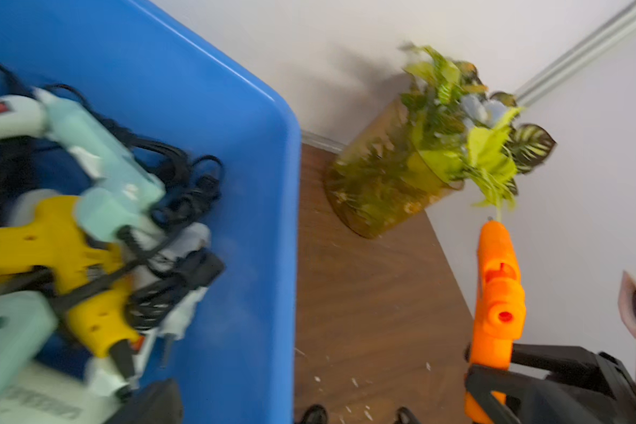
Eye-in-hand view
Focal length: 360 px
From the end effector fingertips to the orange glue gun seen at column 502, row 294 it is 16.4 cm.
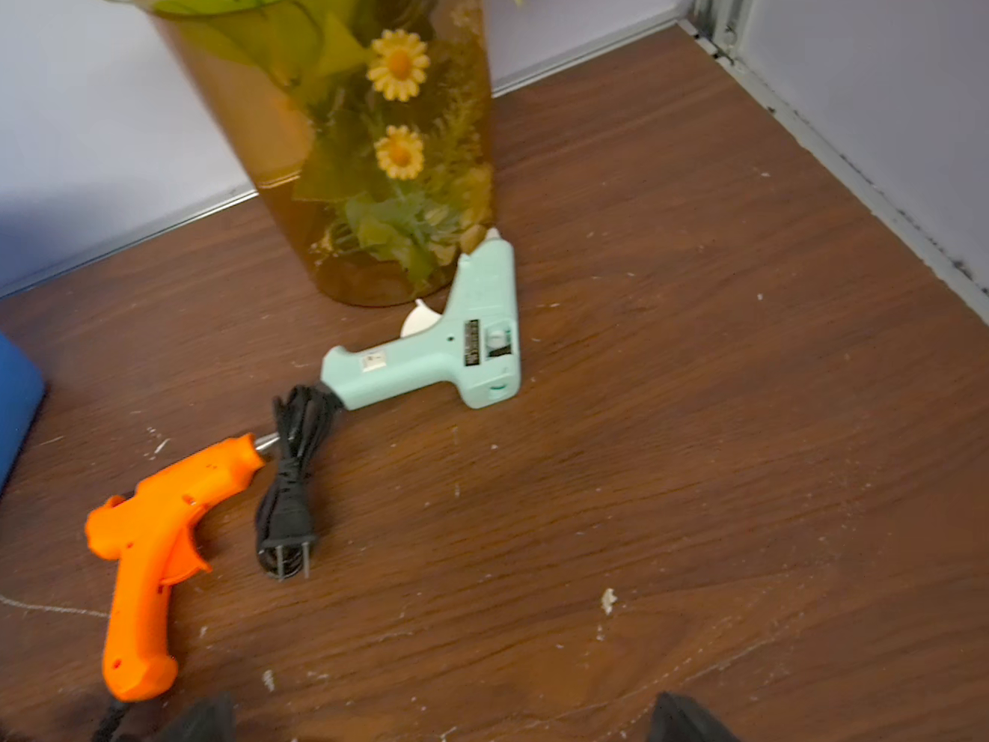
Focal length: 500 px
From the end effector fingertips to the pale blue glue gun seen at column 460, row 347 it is 21.4 cm.
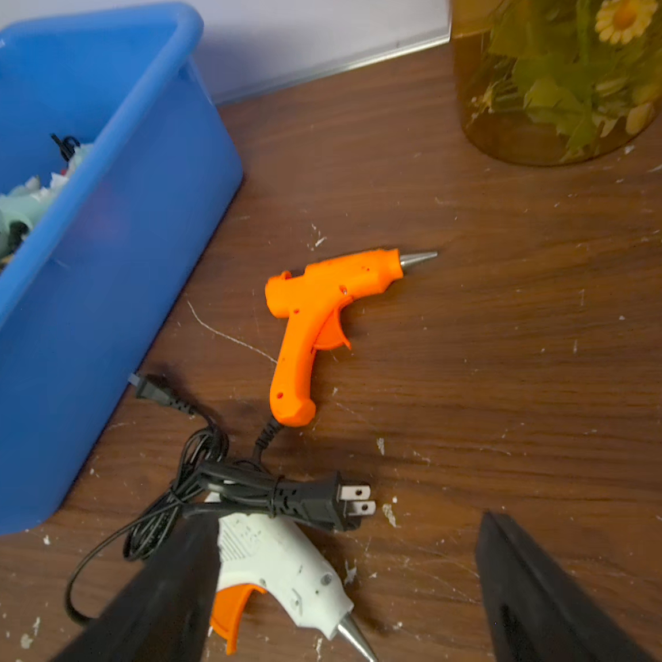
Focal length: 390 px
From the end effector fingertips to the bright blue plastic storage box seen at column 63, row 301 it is 24.7 cm.
